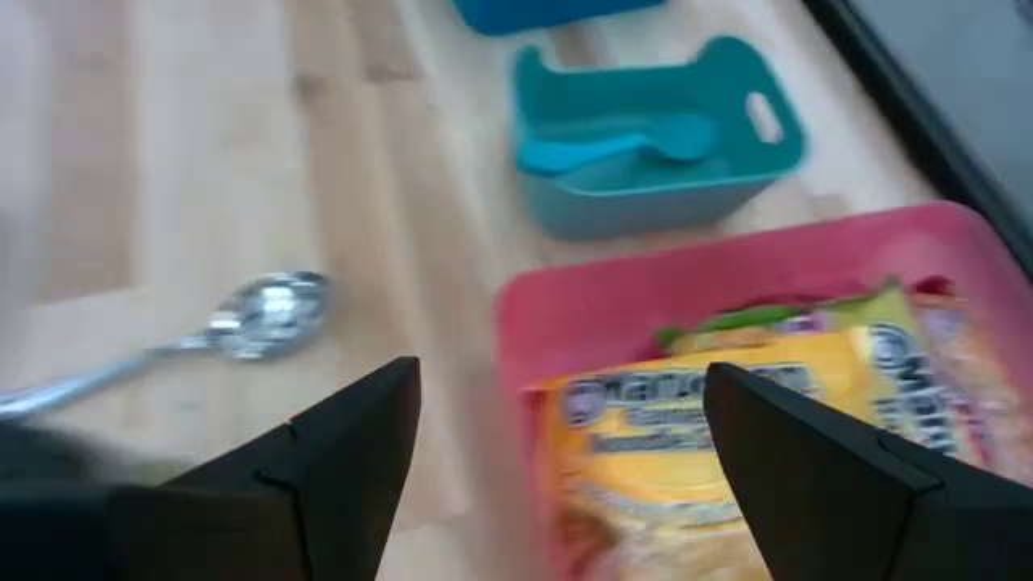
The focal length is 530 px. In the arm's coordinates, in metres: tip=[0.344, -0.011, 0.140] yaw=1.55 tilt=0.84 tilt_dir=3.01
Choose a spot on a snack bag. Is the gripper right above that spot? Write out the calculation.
Snack bag: at (648, 518)
Spot straight below the gripper: (500, 478)
Error right in the picture ~ 0.050 m
Error up in the picture ~ -0.020 m
Picture right, in the arm's axes = (cos(yaw), sin(yaw)) = (cos(1.55), sin(1.55)) = (0.021, 1.000)
Picture up, in the arm's axes = (-sin(yaw), cos(yaw)) = (-1.000, 0.021)
Move = error right * picture right + error up * picture up = 0.050 * (0.021, 1.000) + (-0.020) * (-1.000, 0.021) = (0.021, 0.050) m
New position = tip + move = (0.344, -0.011) + (0.021, 0.050) = (0.365, 0.039) m
Distance to move = sqrt(0.021**2 + 0.050**2) = 0.054 m
Lined up (within 0.02 m)? 0.054 >= 0.02, so no
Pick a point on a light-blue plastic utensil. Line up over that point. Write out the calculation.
Light-blue plastic utensil: at (680, 136)
Spot straight below the gripper: (500, 478)
Error right in the picture ~ 0.109 m
Error up in the picture ~ 0.207 m
Picture right, in the arm's axes = (cos(yaw), sin(yaw)) = (cos(1.55), sin(1.55)) = (0.021, 1.000)
Picture up, in the arm's axes = (-sin(yaw), cos(yaw)) = (-1.000, 0.021)
Move = error right * picture right + error up * picture up = 0.109 * (0.021, 1.000) + 0.207 * (-1.000, 0.021) = (-0.205, 0.113) m
New position = tip + move = (0.344, -0.011) + (-0.205, 0.113) = (0.139, 0.102) m
Distance to move = sqrt((-0.205)**2 + 0.113**2) = 0.234 m
Lined up before the move (within 0.02 m)? 0.234 >= 0.02, so no
